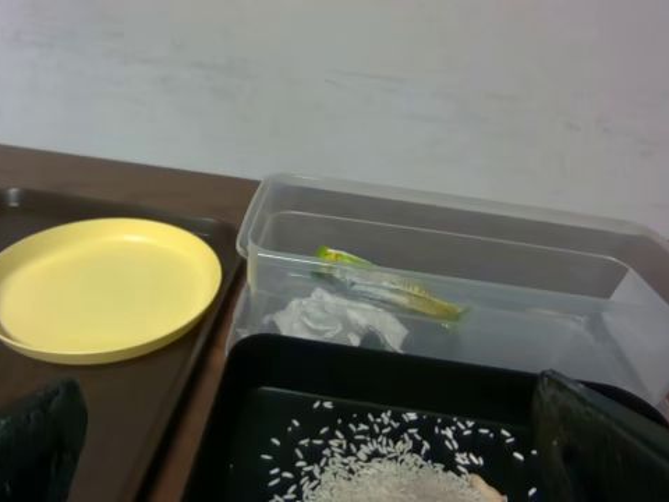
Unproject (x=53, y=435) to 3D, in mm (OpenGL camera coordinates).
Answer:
(-53, -35, -81)

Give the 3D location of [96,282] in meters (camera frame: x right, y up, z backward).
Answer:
(-0.202, -0.027, -0.369)

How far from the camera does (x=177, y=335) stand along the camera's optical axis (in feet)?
1.074

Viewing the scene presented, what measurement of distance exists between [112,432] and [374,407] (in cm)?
16.7

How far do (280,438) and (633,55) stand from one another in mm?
543

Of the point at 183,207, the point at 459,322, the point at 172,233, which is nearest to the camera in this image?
the point at 459,322

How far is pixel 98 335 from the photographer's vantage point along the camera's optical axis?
32.0cm

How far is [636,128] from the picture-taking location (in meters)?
0.557

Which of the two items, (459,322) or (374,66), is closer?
(459,322)

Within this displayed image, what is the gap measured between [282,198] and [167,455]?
0.203m

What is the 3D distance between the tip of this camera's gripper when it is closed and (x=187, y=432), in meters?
0.209

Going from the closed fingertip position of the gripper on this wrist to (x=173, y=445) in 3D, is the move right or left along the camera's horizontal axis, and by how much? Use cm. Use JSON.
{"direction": "left", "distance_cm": 8.8}

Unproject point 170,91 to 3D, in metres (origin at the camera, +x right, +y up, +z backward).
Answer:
(-0.206, 0.200, -0.551)

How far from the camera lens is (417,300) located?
0.315 m

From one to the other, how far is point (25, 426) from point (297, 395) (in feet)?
0.810

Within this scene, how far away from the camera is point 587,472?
76mm

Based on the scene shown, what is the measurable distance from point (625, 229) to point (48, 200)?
1.816 ft

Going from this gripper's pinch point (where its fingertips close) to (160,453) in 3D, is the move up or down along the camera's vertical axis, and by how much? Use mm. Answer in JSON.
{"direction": "down", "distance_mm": 84}

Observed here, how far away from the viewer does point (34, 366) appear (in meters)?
0.290

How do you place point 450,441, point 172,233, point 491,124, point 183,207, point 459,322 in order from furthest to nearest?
point 491,124 > point 183,207 > point 172,233 > point 459,322 > point 450,441

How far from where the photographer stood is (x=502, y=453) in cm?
29.2

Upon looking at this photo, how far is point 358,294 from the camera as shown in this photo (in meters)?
0.319

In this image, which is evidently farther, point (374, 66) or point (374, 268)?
point (374, 66)

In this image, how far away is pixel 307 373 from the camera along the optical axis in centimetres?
30.3

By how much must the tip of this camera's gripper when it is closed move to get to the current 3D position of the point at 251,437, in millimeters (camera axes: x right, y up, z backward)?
(-44, -80, -181)

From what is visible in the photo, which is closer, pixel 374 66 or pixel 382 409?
pixel 382 409

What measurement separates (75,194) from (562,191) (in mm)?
596
